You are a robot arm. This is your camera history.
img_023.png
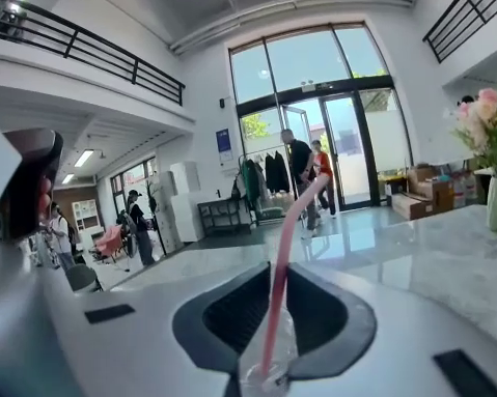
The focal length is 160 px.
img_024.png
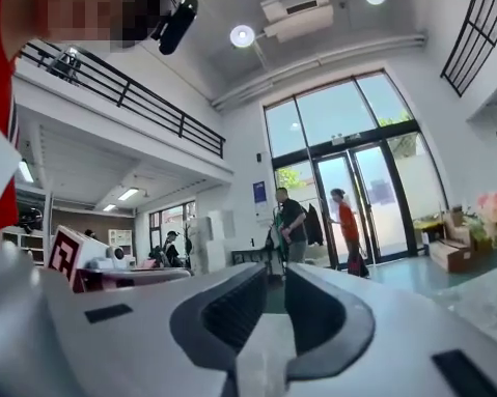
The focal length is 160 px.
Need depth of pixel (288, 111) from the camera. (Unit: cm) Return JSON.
{"value_cm": 353}
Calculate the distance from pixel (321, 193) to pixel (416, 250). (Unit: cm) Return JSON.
{"value_cm": 224}
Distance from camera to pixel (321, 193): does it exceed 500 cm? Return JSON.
{"value": false}
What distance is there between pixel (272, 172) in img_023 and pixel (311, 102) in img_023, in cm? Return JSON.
{"value_cm": 165}
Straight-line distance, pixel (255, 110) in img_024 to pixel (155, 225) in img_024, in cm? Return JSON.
{"value_cm": 563}
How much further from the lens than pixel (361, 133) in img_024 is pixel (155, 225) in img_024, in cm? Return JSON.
{"value_cm": 348}
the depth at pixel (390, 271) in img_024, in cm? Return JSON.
{"value_cm": 180}
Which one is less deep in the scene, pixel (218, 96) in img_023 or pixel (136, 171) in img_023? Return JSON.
{"value": "pixel (218, 96) in img_023"}
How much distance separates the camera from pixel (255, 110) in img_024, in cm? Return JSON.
{"value_cm": 377}
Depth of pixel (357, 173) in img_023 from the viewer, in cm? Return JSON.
{"value_cm": 256}
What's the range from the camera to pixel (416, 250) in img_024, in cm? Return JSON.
{"value_cm": 185}
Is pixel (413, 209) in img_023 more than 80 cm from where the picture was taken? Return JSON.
{"value": true}
